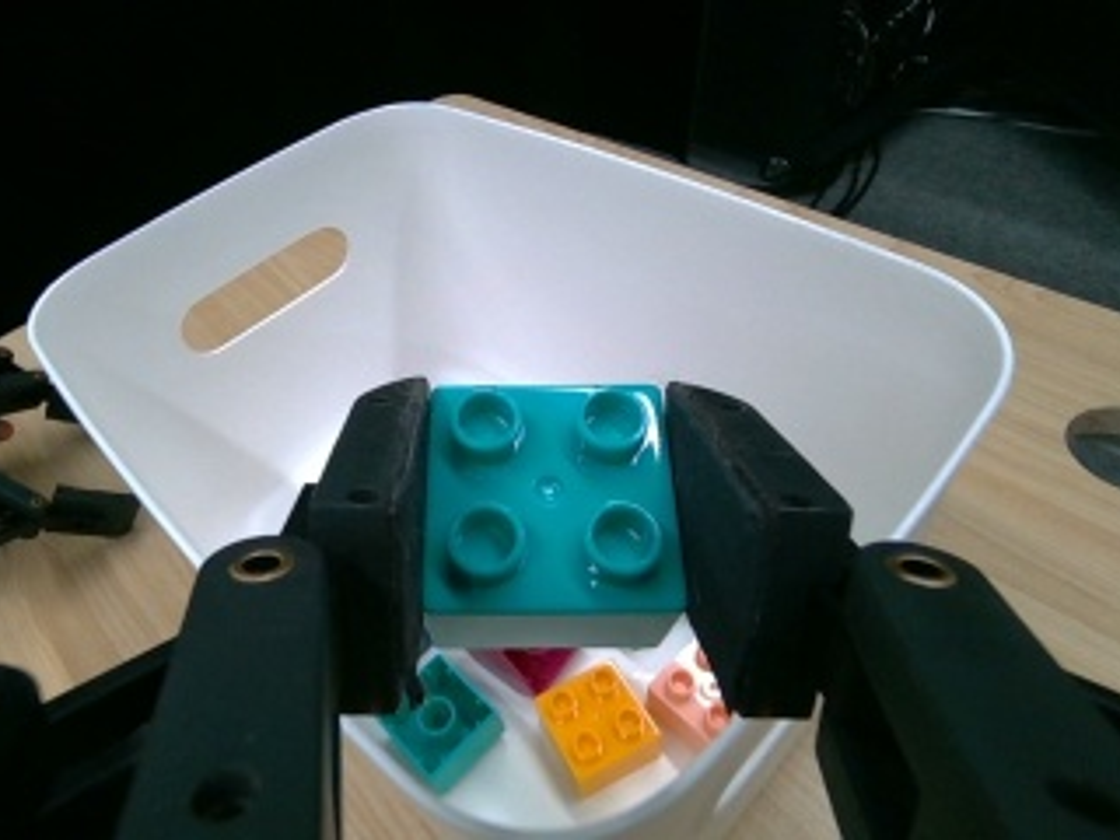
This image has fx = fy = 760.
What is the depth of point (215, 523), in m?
0.328
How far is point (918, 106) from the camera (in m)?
1.659
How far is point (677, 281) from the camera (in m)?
0.268
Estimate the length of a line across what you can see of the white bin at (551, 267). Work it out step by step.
Physical span: about 27.5 cm
Edges: (33, 342), (991, 312)
Span in the image = sqrt((991 - 33)^2 + (342 - 312)^2) = 958 px
